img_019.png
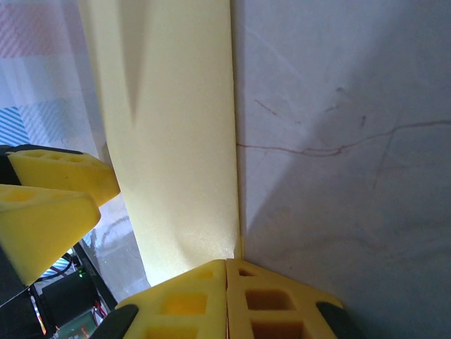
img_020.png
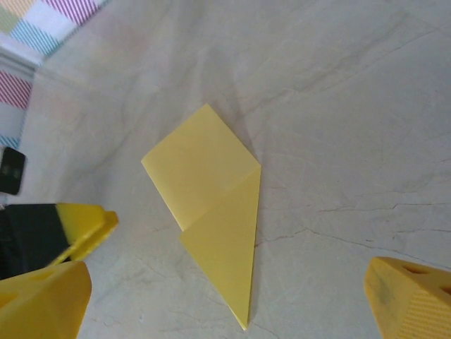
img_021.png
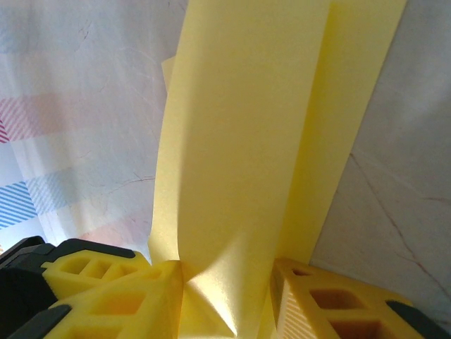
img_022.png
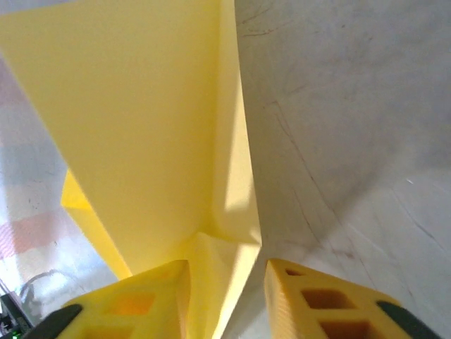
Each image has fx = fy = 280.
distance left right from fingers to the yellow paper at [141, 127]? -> left: 1.1 in
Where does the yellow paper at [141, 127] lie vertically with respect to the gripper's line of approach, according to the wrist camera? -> up: 1.8 in
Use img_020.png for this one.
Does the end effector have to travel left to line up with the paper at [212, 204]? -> yes
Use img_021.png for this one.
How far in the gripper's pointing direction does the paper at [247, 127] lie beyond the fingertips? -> ~0.2 in
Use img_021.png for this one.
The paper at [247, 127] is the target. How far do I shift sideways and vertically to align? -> right: 0.2 in; up: 1.9 in
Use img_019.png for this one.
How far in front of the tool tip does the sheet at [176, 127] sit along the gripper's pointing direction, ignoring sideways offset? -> ~0.7 in
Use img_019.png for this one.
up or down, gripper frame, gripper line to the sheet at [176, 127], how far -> up: 1.8 in
